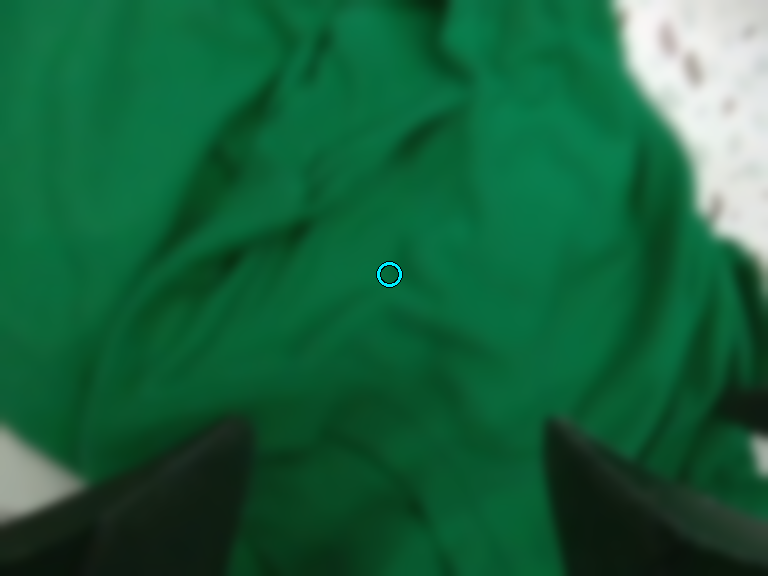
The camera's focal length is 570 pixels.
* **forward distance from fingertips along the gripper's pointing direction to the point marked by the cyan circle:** 2.3 inches
